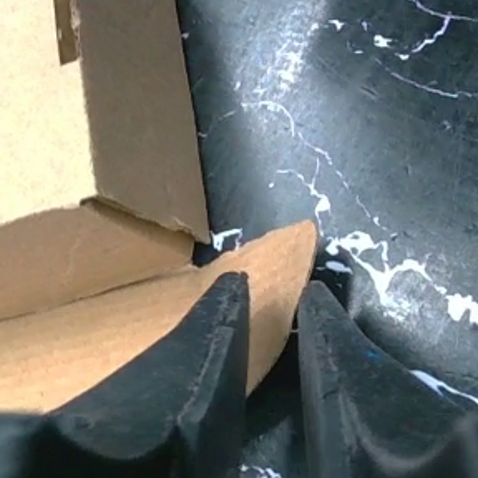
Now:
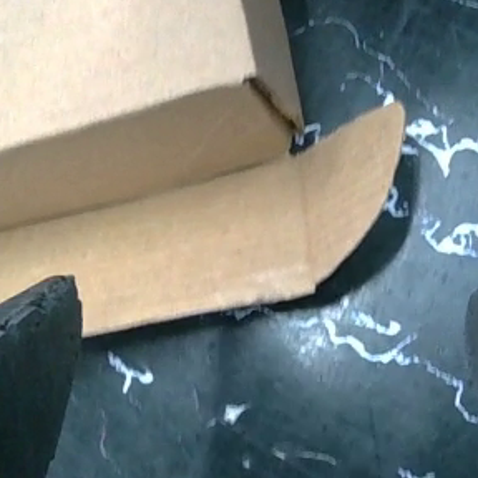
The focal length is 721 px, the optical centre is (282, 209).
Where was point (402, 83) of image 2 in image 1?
[340, 184]
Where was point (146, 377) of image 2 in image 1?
out of view
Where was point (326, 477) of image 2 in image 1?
out of view
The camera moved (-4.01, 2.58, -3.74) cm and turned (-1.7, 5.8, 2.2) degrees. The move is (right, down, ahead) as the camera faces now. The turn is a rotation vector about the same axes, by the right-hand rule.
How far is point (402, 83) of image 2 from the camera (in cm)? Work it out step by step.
Same point in image 1: (340, 184)
Lens distortion: small
Without the rotation = (340, 184) rotated by (1.7, -5.8, -2.2) degrees = (266, 162)
Disparity in x = 266 − 402 = -136 px
Pixels from centre = 266 − 282 = -16 px
Depth = (focal length × move right − pixels from centre × move ahead) ÷ disparity = (721 × (-4.01) − (-16) × (-3.74)) ÷ (-136) = (-2891.21 − 59.84) ÷ (-136) = -2951.05 ÷ (-136) = 21.7 cm
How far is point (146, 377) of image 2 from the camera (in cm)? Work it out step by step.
Same point in image 1: out of view, so can't triangulate
Depth ≈ 21.4 cm
